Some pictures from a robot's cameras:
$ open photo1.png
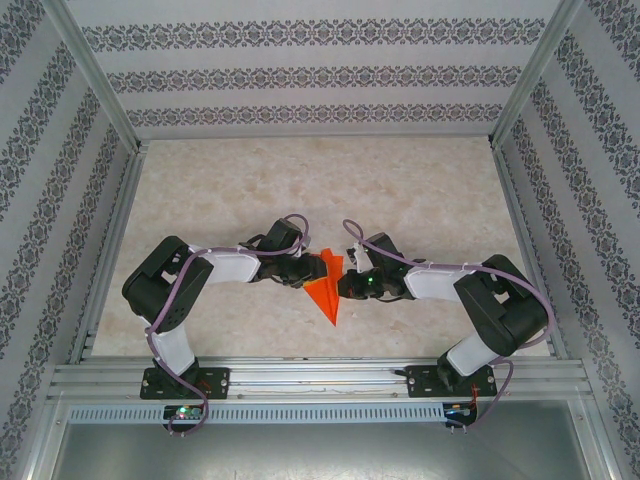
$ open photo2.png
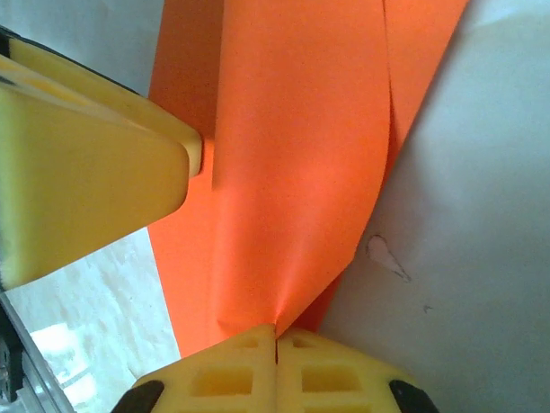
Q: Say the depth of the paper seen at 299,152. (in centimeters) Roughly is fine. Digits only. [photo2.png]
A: 8
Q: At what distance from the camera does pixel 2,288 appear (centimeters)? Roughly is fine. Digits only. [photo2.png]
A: 6
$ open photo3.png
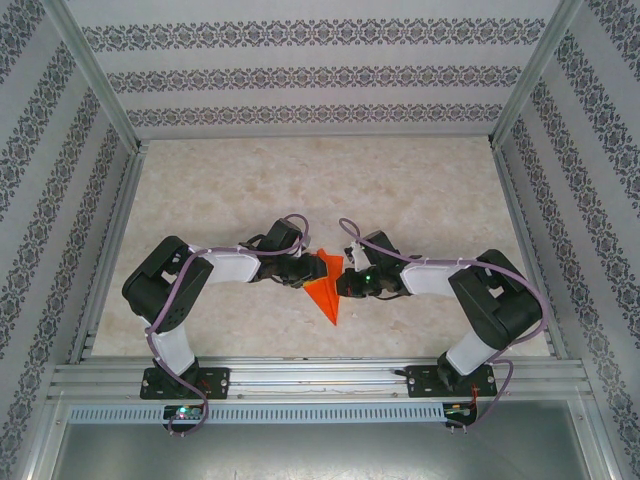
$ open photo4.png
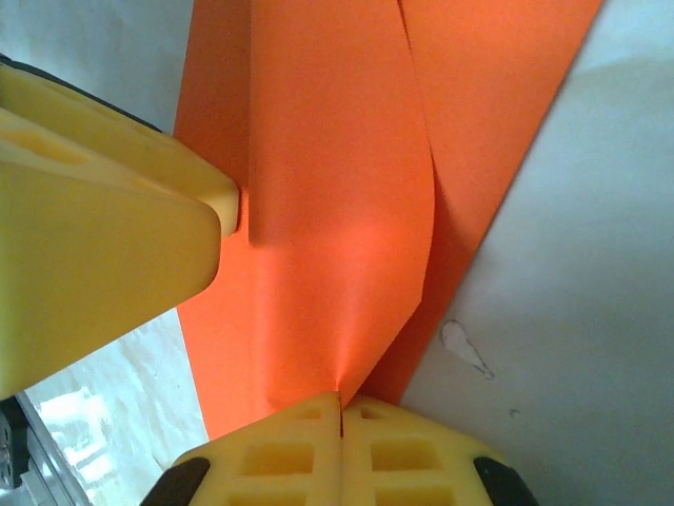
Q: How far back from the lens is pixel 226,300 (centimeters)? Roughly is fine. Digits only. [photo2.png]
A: 10
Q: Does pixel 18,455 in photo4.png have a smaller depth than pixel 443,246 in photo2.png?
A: No
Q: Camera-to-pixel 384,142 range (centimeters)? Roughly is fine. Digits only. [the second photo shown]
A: 7
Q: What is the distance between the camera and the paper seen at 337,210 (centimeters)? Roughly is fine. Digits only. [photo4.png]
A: 8
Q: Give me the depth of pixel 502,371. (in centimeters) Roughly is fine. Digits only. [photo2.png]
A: 7
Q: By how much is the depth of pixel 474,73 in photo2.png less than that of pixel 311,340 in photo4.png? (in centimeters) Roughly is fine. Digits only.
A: 3
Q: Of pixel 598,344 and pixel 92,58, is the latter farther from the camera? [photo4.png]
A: Yes
